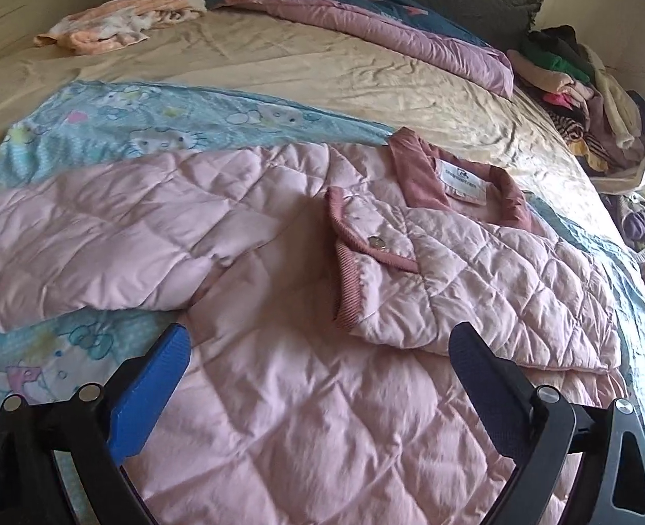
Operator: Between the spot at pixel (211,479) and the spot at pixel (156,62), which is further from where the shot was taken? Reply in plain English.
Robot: The spot at pixel (156,62), by depth.
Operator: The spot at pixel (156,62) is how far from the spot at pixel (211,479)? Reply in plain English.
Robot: Just about 66.5 centimeters.
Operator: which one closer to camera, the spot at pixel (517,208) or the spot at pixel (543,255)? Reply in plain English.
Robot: It looks like the spot at pixel (543,255) is nearer.
